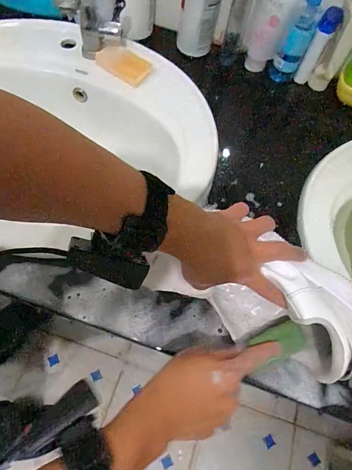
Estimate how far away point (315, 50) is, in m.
0.572
